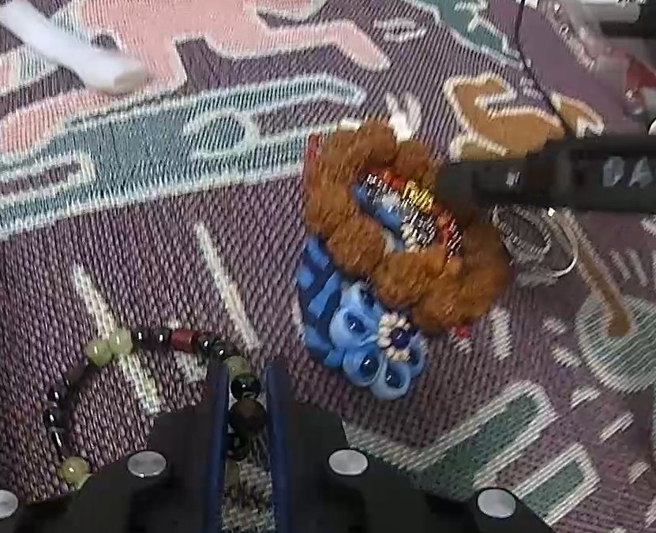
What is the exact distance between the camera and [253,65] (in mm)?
250

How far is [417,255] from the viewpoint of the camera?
16.4cm

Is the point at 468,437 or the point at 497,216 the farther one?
the point at 497,216

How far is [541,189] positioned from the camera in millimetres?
136

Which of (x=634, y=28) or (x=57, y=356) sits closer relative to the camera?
(x=57, y=356)

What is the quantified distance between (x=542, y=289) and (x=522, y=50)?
250mm

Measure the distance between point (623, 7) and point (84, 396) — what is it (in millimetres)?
591

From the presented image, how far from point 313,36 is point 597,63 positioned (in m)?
0.300

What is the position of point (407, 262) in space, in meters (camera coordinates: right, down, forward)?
(0.027, -0.001, 0.161)

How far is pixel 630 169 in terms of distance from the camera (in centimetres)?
10.2

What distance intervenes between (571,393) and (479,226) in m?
0.083

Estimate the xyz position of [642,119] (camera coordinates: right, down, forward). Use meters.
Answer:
(0.294, -0.126, 0.360)

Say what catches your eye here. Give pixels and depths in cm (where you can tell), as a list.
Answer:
- silver rings (535, 241)
- tabletop (91, 259): 16.1 cm
- dark bead bracelet (152, 393)

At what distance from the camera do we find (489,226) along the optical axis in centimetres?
20.2

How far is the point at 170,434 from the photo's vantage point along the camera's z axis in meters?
0.092

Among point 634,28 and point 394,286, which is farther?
point 634,28

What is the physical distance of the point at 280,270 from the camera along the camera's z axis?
0.181 meters

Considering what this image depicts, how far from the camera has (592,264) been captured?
0.234 meters
